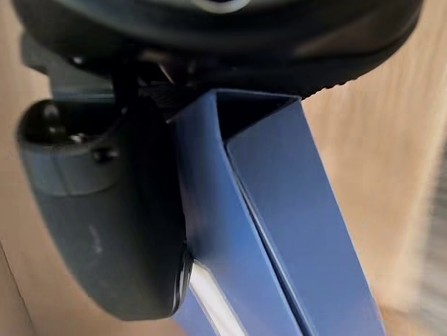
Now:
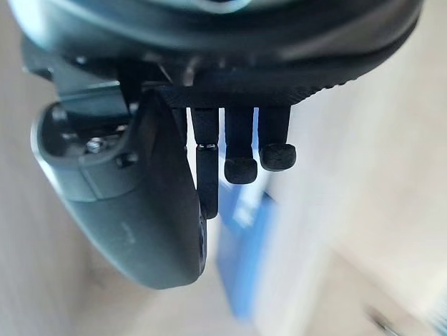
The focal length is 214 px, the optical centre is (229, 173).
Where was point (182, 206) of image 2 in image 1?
on the gripper
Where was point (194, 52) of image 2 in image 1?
on the gripper
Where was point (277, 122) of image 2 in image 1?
moved
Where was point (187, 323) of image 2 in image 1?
out of view
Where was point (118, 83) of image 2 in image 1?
on the gripper
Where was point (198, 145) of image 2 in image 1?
moved
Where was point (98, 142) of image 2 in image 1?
on the gripper
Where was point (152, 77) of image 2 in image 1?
on the gripper
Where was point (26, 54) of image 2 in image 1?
on the gripper
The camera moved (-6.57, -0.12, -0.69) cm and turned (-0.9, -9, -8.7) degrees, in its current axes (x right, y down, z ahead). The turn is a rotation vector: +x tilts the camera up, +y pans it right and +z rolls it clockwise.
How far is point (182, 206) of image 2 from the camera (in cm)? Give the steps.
Match in image 1: it moves with the camera, so can't triangulate
Depth ≈ 6.7 cm
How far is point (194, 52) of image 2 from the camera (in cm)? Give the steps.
Match in image 1: it moves with the camera, so can't triangulate
Depth ≈ 4.4 cm
